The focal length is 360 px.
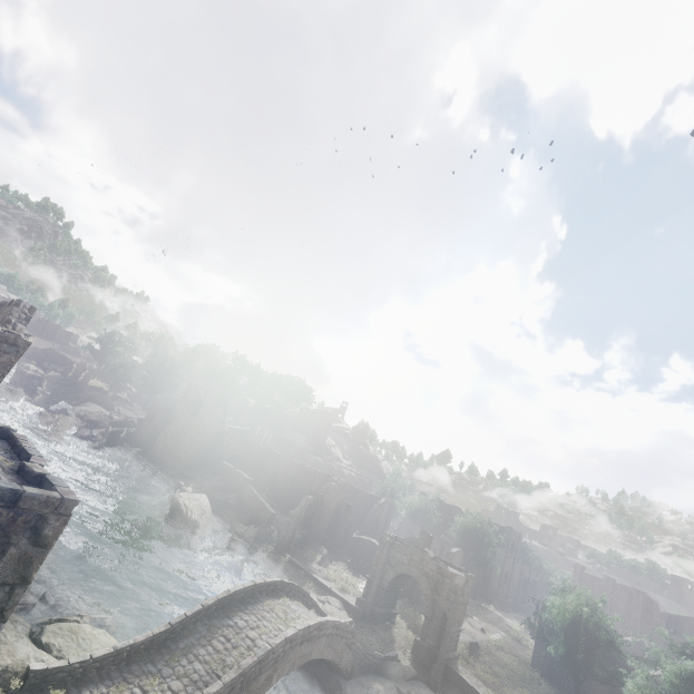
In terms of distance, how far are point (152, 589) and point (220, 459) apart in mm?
28628

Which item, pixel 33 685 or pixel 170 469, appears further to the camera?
pixel 170 469

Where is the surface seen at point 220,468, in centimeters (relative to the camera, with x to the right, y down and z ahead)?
(-1764, 1705, 4945)

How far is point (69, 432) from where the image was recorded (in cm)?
4605

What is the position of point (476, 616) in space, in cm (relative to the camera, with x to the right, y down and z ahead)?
(1681, 3529, 4630)

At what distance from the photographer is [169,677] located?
1346 centimetres

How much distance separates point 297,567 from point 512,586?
6413 cm

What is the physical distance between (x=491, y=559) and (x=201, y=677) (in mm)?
60543

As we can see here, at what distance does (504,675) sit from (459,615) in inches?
312

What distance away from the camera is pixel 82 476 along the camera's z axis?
37250 mm

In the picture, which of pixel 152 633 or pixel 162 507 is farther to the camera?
pixel 162 507

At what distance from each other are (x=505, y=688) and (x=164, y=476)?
4040cm

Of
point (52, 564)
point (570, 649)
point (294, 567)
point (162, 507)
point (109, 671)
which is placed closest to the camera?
point (109, 671)

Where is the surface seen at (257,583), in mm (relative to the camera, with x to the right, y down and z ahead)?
(-4639, 12353, 18506)

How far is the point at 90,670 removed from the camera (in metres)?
12.8

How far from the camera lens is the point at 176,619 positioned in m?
15.4

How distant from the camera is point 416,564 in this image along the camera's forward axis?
2912 cm

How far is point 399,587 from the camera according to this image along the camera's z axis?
1212 inches

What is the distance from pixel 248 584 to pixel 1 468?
1444 cm

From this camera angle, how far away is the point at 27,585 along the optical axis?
6.51 metres

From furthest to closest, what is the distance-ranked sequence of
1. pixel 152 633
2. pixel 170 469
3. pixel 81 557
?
pixel 170 469
pixel 81 557
pixel 152 633

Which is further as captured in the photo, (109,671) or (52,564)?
(52,564)

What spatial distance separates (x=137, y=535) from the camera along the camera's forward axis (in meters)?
29.9
